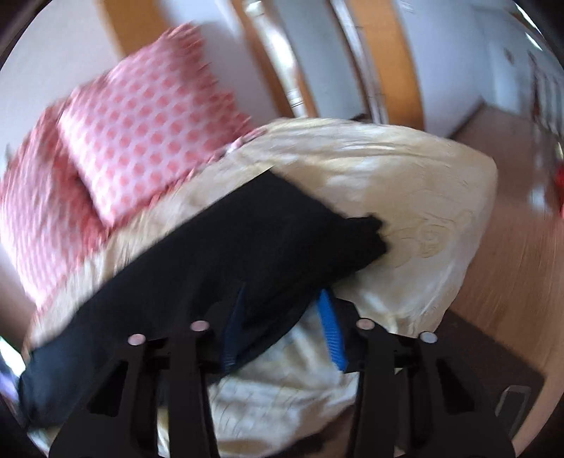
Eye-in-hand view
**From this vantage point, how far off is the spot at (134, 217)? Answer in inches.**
16 inches

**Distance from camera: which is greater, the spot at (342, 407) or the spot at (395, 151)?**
The spot at (395, 151)

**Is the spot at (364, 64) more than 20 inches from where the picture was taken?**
Yes

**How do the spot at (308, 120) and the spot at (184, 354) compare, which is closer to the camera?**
The spot at (184, 354)

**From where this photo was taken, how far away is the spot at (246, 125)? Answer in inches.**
19 inches

